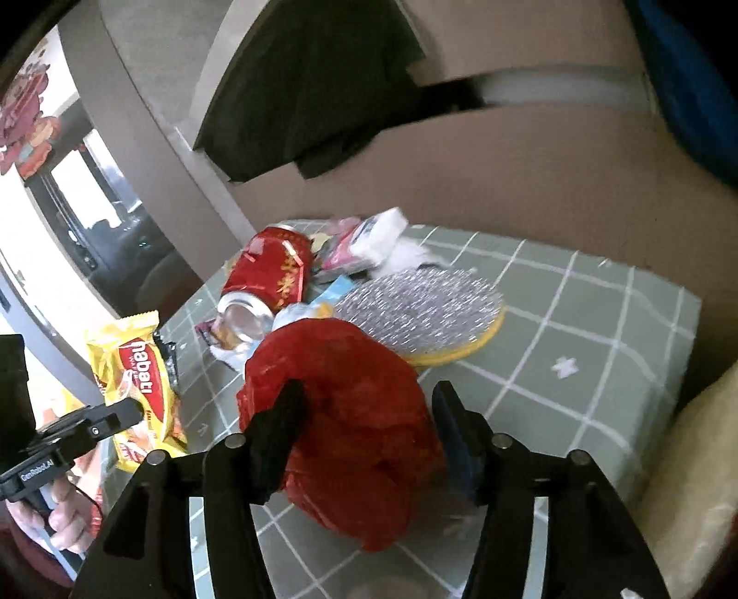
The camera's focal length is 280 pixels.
**Question:** How far from the camera would you say the crumpled red plastic bag near (350,414) is?
**Answer:** 10.3 centimeters

**Question:** How far into the scene is pixel (259,167), counting from the camera?
**Answer:** 45.9 centimeters

**Question:** Give the depth of pixel (551,408) relative to the camera.
**Answer:** 11.3 centimeters

**Question:** Tell me the distance from the viewpoint to pixel (176,143).
**Answer:** 58.0 centimeters

**Question:** depth from camera for pixel (325,312)
**Answer:** 19.0 centimeters

**Question:** how far is it pixel (325,312) to the crumpled red plastic bag near (350,414)
**Answer:** 9.8 centimeters

